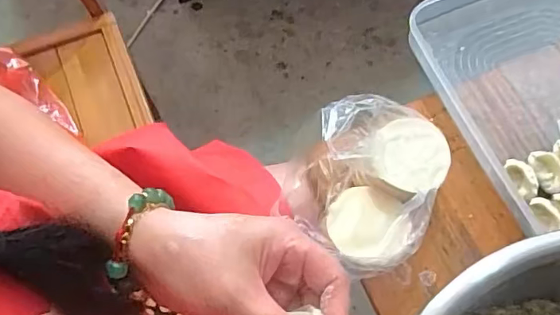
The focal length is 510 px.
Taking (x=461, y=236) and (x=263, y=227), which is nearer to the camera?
(x=263, y=227)

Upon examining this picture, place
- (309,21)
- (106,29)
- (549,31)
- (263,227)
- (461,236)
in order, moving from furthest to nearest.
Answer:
1. (309,21)
2. (106,29)
3. (549,31)
4. (461,236)
5. (263,227)

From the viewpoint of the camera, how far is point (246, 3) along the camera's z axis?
125.9 centimetres

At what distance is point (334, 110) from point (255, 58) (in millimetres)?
792

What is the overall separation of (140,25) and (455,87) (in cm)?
90.7

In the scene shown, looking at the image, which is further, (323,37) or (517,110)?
(323,37)

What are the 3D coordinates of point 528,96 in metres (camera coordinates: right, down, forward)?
(0.274, -0.067, 0.558)

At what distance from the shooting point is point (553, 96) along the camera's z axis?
1.830 feet

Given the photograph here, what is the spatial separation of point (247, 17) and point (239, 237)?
3.470ft

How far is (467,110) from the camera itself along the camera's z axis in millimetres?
546

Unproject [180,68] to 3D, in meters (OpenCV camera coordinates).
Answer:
(-0.237, -0.214, 1.210)

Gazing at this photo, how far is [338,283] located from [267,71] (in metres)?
0.964

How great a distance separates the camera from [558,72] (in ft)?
1.882

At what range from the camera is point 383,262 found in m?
0.451

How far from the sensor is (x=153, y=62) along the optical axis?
121.4 cm

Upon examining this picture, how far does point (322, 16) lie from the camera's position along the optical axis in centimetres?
125.5

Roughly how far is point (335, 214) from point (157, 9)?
94.5 cm

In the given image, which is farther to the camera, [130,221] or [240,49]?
[240,49]

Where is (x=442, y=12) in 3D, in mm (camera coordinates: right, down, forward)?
(191, -171, 595)

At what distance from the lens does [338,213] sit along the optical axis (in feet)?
1.581

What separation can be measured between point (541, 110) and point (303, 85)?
671mm

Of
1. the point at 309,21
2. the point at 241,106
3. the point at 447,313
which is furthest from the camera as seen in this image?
the point at 309,21

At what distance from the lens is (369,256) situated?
1.482ft
